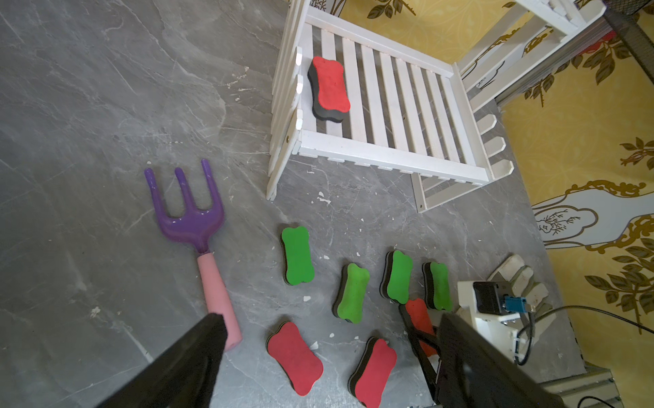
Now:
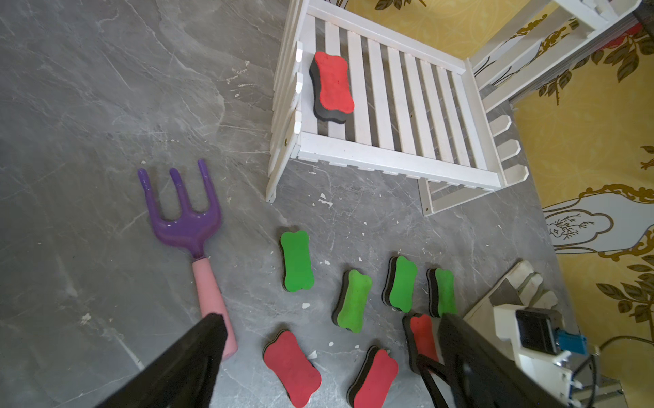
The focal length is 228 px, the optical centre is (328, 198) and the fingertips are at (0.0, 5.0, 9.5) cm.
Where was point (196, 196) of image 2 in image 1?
[199, 194]
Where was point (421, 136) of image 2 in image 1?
[414, 136]
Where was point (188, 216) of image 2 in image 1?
[192, 213]
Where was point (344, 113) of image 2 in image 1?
[341, 112]
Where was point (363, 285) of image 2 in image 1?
[361, 277]
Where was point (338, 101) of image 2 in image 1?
[336, 101]
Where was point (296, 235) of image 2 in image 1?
[296, 231]
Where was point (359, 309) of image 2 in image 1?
[358, 301]
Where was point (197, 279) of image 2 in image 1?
[202, 273]
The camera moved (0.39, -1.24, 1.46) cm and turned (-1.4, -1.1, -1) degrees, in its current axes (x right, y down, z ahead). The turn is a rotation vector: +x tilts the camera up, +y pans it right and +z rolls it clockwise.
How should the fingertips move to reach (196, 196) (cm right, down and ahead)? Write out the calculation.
Same point in image 1: (199, 194)
Lens distortion: small, but non-square pixels can throw off triangulation
Depth ≈ 29.3 cm
Right of the camera = (x - centre x) · depth / focal length = (196 - 328) · 29.3 / 228 = -17.0 cm
Down from the camera = (y - centre y) · depth / focal length = (196 - 198) · 29.3 / 228 = -0.3 cm
Offset = (right, down, depth) - fingertips = (-17.0, -0.3, 29.3) - (0.0, 5.0, 9.5) = (-17.0, -5.3, 19.8) cm
Would the fingertips close on that exact spot? no
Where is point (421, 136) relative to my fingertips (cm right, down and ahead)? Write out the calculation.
Same point in image 1: (414, 136)
Lens distortion: small
Corrected for the turn = (414, 136) rotated by (1.4, 1.1, 1) degrees = (421, 131)
Parallax in y = 131 - 136 = -5 px, too small to triangulate
Depth ≈ 29.0 cm
Right of the camera ≈ 11.8 cm
Down from the camera ≈ -7.3 cm
Offset = (right, down, depth) - fingertips = (11.8, -7.3, 29.0) - (0.0, 5.0, 9.5) = (11.8, -12.3, 19.5) cm
Would the fingertips close on that exact spot? no
